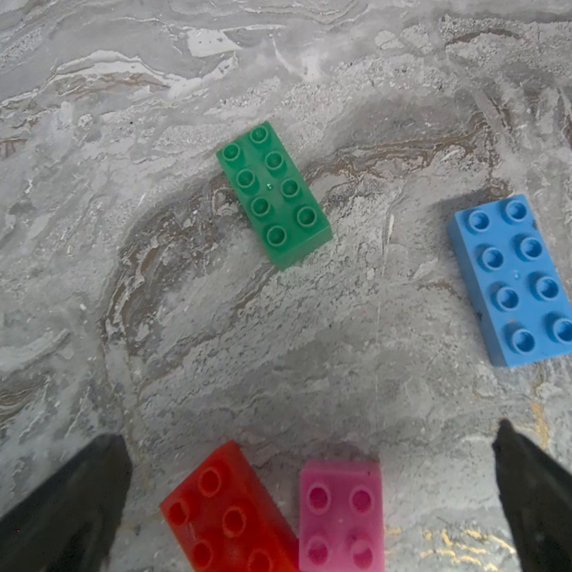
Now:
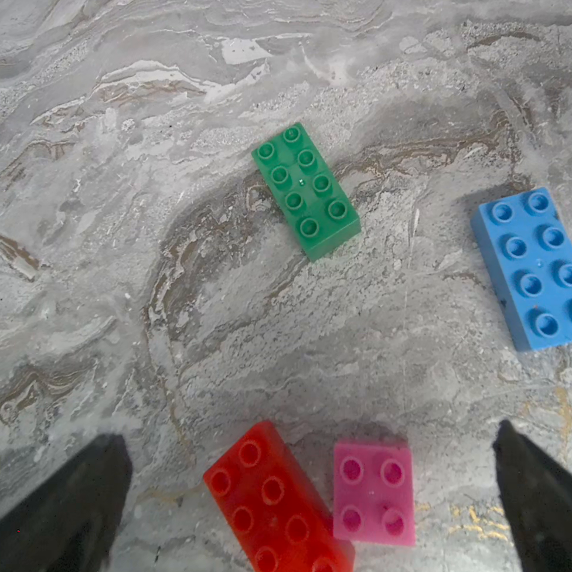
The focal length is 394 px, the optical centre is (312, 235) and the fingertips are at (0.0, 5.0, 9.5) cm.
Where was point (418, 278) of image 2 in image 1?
[392, 288]
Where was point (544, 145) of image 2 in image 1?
[522, 149]
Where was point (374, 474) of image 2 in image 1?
[342, 502]
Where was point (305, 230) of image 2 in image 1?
[272, 239]
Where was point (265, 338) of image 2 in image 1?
[230, 352]
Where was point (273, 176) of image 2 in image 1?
[238, 180]
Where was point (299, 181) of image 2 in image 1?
[266, 185]
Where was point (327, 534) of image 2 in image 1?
[292, 567]
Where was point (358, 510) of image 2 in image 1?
[325, 541]
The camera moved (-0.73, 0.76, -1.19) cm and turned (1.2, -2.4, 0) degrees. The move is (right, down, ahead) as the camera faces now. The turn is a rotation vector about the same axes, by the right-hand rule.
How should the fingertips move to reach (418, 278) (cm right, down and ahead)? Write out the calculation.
Match in image 1: (392, 288)
Lens distortion: small
Without the rotation = (392, 288) rotated by (-1.2, 2.4, 0) degrees = (410, 297)
Parallax in y = 297 − 278 = 19 px
Pixels from centre = 297 − 235 = 62 px
Depth = (focal length × move down − pixels from centre × move ahead) / parallax = (394 × 0.76 − 62 × (-1.19)) / 19 = (299.44 − (-73.78)) / 19 = 373.22 / 19 = 19.6 cm
Right of the camera = (x − centre x) × depth / focal length = (418 − 312) × 19.6 / 394 = 5.3 cm
Down from the camera = (y − centre y) × depth / focal length = (278 − 235) × 19.6 / 394 = 2.1 cm
Offset = (right, down, depth) − fingertips = (5.3, 2.1, 19.6) − (0.0, 5.0, 9.5) = (5.3, -2.9, 10.1) cm
Would closing now pinch that exact spot? no
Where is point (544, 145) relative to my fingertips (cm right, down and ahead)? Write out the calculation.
Match in image 1: (522, 149)
Lens distortion: small, but non-square pixels can throw off triangulation
Depth by eye ≈ 20.8 cm
Right of the camera ≈ 12.3 cm
Down from the camera ≈ -4.5 cm
Offset = (right, down, depth) − fingertips = (12.3, -4.5, 20.8) − (0.0, 5.0, 9.5) = (12.3, -9.5, 11.3) cm
Would closing now pinch that exact spot? no
